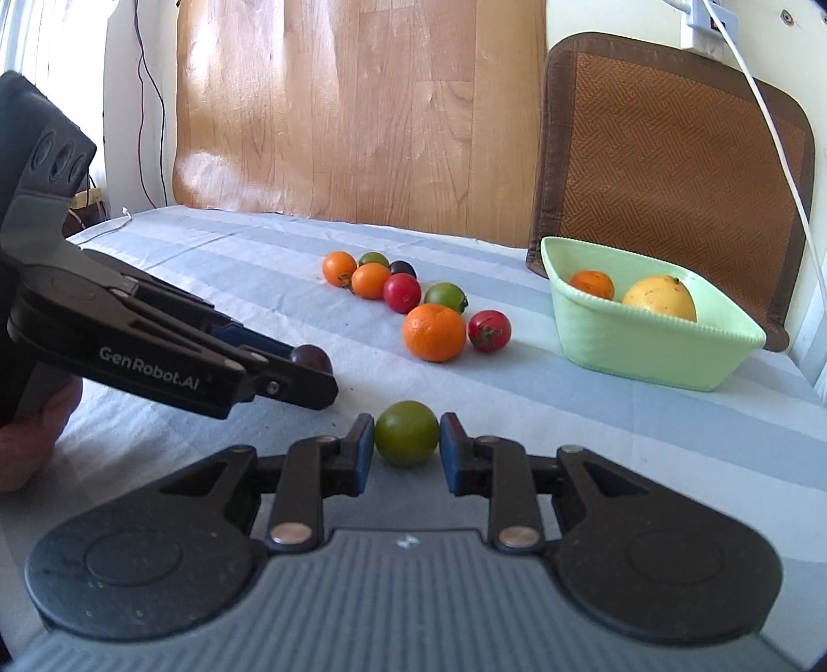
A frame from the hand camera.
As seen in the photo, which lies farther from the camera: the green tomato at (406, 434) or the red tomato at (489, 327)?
The red tomato
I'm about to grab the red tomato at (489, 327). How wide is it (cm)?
3 centimeters
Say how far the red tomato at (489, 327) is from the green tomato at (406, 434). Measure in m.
0.12 meters
